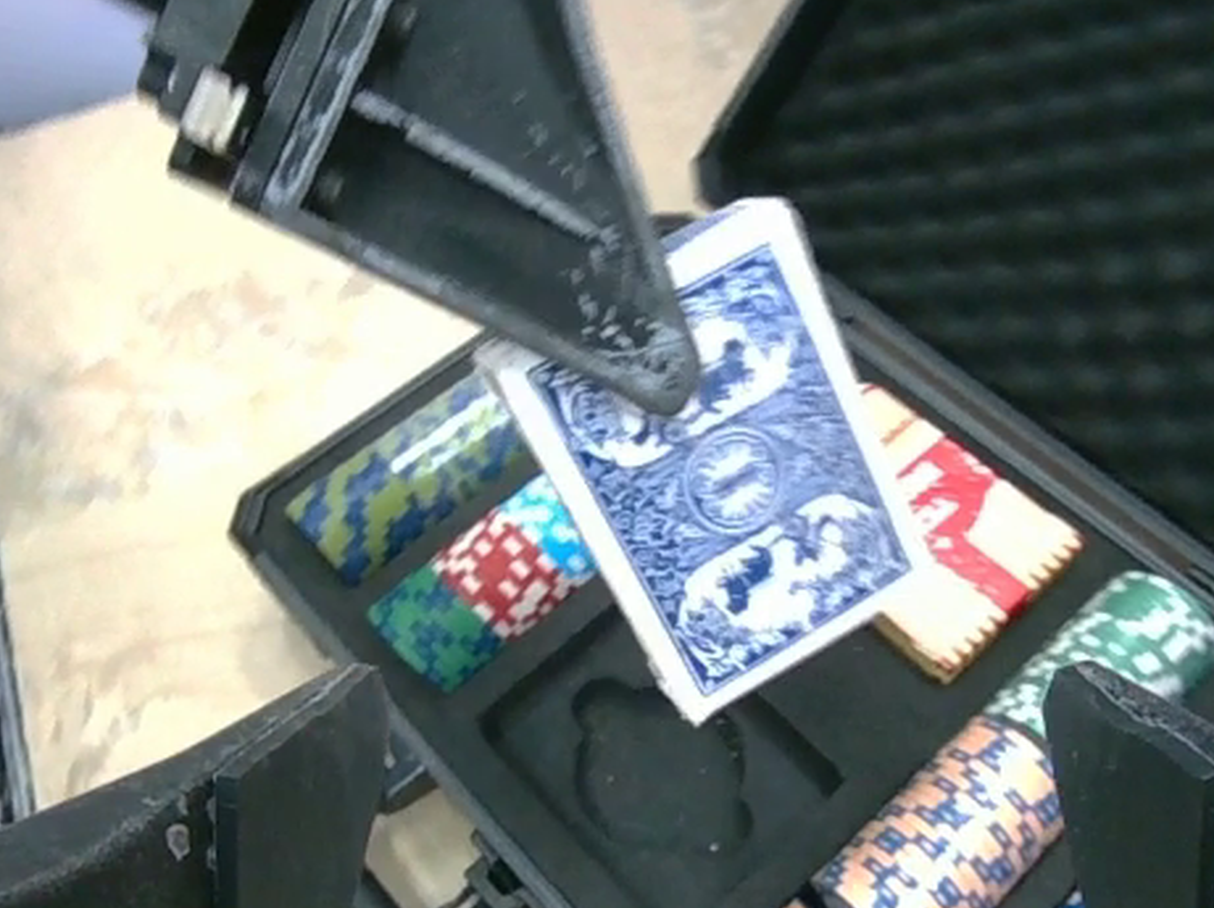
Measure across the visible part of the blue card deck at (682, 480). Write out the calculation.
True size ≈ 6.6 cm
Opposite edges: (583, 536), (857, 383)
Size in pixels = √((857 − 583)² + (536 − 383)²) = 314 px
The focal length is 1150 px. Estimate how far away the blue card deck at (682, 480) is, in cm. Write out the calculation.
Depth = focal length × true size ÷ size in pixels = 1150 × 6.6 ÷ 314 = 24.2 cm
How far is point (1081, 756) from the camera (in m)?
0.14
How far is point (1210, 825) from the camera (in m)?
0.10
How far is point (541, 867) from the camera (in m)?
0.32
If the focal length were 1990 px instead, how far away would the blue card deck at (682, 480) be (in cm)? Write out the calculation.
Depth = focal length × true size ÷ size in pixels = 1990 × 6.6 ÷ 314 = 41.8 cm
